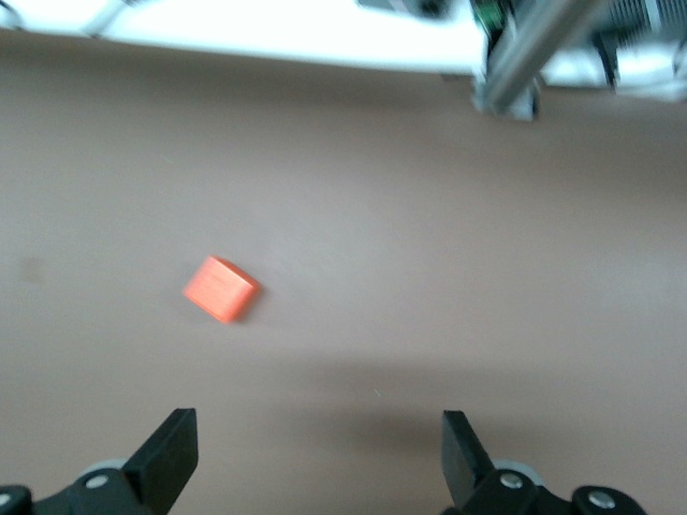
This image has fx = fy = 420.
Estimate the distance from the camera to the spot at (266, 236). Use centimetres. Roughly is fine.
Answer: 47 cm
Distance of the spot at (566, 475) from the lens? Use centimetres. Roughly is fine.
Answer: 45 cm
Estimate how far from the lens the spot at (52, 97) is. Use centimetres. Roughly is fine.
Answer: 48 cm
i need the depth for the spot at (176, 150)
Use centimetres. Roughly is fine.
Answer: 48 cm
